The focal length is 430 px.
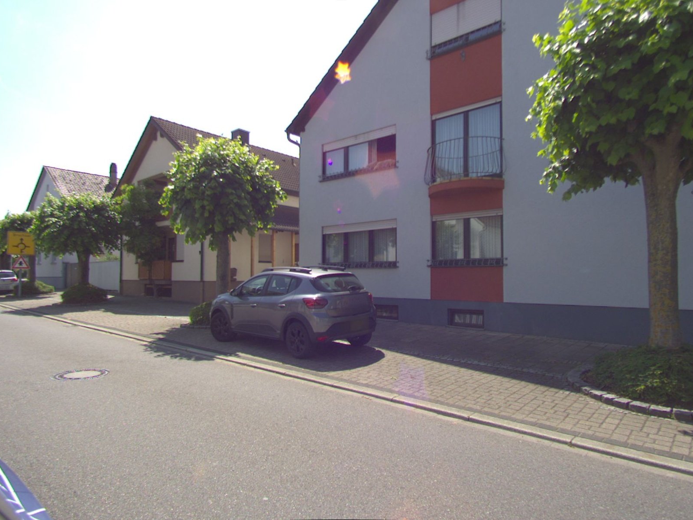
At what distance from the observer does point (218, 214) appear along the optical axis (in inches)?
432

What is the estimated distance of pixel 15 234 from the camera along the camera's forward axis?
24121mm

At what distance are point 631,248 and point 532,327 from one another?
2.51 m

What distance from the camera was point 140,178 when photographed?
23.4 meters

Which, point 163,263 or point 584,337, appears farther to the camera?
point 163,263

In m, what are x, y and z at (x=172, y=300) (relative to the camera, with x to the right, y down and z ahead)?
(-9.30, 2.13, 23.02)

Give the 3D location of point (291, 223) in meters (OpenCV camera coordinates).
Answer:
(-2.67, -1.71, 20.84)

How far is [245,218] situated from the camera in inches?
472

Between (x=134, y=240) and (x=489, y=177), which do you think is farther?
(x=134, y=240)

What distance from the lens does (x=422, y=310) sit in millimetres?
11533

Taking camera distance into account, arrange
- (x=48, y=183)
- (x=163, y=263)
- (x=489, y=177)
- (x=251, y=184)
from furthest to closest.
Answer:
(x=48, y=183)
(x=163, y=263)
(x=251, y=184)
(x=489, y=177)

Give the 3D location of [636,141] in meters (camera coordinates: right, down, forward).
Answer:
(3.33, -1.32, 4.98)

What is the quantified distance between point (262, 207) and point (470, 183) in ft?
19.2

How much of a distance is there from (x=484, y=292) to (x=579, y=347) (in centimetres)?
230

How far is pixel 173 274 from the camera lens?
20.5 metres

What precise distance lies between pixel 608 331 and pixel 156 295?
1945 centimetres

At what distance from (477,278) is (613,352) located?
10.5 ft

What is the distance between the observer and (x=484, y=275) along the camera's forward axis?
1042 centimetres

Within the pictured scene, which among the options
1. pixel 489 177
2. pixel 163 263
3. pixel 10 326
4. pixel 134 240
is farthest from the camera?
pixel 163 263

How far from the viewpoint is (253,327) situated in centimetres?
847

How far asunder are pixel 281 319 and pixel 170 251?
17923 millimetres

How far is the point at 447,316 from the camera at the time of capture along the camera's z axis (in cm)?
1102

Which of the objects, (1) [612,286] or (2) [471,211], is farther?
(2) [471,211]
